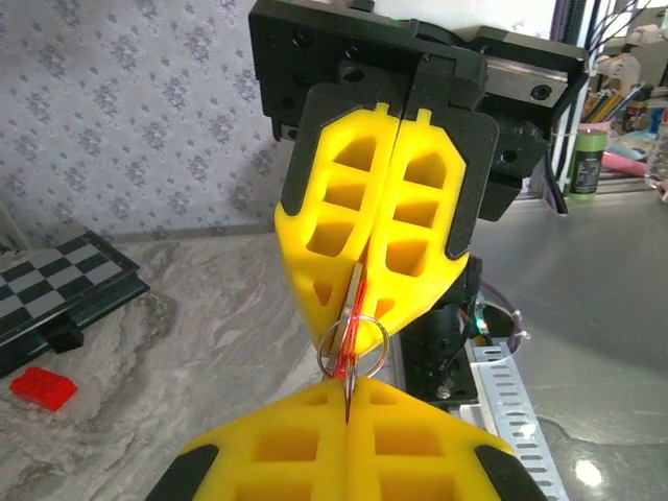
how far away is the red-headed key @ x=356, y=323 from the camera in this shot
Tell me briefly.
The z-distance from the camera to the red-headed key @ x=356, y=323 is 0.096 m.
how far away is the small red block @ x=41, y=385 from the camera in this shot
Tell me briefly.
The z-distance from the camera to the small red block @ x=41, y=385 is 0.451 m.
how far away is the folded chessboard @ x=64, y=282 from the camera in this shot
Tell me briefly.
The z-distance from the camera to the folded chessboard @ x=64, y=282 is 0.572 m.
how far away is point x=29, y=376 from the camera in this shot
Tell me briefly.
The z-distance from the camera to point x=29, y=376 is 0.461 m.
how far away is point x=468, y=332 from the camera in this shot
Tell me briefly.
The z-distance from the camera to point x=468, y=332 is 0.476 m.
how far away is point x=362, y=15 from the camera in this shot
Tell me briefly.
The z-distance from the camera to point x=362, y=15 is 0.122 m.
